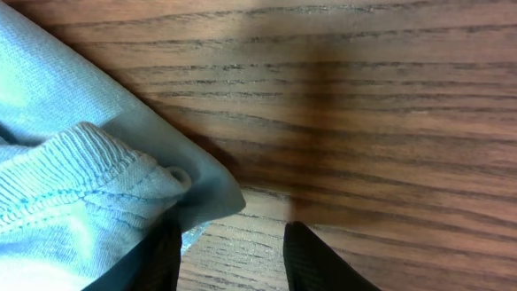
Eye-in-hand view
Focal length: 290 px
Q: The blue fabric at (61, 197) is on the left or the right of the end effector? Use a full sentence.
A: The lateral correction needed for the blue fabric at (61, 197) is to the left.
